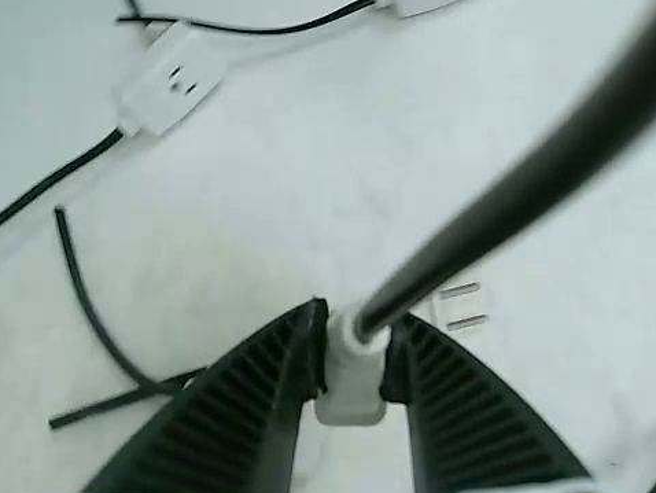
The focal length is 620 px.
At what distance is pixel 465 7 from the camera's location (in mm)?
275

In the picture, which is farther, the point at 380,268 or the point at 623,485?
the point at 380,268

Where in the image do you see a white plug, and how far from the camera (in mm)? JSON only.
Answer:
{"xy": [349, 390], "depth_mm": 125}

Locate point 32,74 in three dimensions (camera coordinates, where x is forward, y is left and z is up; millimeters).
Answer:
(357, 165, 96)

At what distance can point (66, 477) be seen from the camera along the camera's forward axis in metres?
0.257

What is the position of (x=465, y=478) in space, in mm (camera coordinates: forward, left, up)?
(86, -19, -32)

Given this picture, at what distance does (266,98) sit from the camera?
0.296 meters

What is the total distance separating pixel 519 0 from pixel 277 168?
129mm

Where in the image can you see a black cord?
(551, 139)

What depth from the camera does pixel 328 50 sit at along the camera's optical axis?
0.293 meters

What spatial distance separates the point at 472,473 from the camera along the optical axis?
0.087 metres

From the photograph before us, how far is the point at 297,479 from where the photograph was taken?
0.227 meters

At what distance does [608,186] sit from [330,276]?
0.112 m

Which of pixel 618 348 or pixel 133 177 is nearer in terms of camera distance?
pixel 618 348

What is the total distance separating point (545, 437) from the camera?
0.091m

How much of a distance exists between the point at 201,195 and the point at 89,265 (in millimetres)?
60

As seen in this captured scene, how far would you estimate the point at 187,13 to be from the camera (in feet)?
1.091

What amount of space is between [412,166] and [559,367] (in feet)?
0.322
